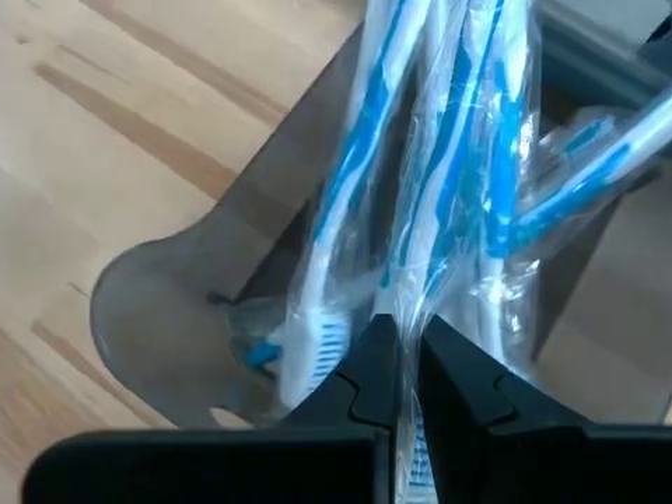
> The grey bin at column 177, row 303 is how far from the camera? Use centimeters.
About 19.7 cm.
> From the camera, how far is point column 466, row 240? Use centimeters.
About 13.3 cm.
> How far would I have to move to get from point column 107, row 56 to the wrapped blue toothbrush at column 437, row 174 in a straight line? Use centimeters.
About 19.2 cm.
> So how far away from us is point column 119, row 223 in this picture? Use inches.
About 8.2 in.
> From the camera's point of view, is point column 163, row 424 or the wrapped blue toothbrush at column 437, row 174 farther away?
Point column 163, row 424.
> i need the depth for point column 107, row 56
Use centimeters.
About 23.2 cm.
